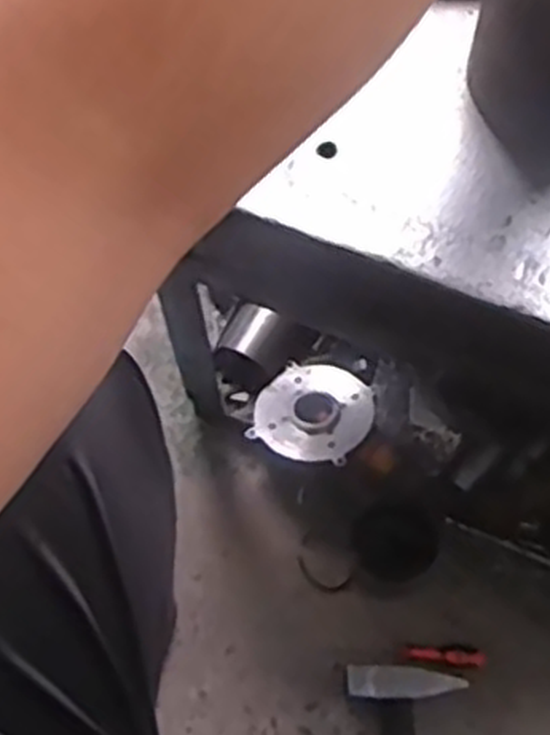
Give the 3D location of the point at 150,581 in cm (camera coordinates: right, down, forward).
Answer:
(-7.7, 13.3, 58.3)

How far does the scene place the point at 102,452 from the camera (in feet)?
1.768

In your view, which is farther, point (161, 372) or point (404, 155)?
point (161, 372)

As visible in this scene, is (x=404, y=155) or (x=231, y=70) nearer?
(x=231, y=70)

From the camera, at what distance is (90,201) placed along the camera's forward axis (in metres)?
0.224

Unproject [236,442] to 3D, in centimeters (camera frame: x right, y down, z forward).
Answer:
(-4.1, 8.1, 101.1)

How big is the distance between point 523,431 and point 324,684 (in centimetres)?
32.3

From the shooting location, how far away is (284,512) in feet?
3.231

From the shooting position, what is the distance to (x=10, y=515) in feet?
1.607

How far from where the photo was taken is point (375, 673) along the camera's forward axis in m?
0.896

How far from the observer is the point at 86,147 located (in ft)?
0.719

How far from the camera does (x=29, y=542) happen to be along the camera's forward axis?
49.9cm

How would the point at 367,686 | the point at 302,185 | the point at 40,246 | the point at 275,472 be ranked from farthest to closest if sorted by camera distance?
the point at 275,472 → the point at 367,686 → the point at 302,185 → the point at 40,246

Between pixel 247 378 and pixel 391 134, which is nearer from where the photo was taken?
pixel 391 134

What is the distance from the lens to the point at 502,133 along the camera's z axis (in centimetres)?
61.8

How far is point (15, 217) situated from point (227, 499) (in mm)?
808

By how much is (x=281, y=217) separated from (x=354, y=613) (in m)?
0.489

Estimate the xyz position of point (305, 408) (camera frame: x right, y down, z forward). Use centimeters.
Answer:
(3.2, 4.3, 97.0)

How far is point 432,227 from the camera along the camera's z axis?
1.984 ft

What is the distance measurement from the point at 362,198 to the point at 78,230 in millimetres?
408

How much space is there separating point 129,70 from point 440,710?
81.7 centimetres

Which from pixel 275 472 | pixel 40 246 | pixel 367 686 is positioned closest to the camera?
pixel 40 246

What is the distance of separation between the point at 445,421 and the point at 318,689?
11.66 inches
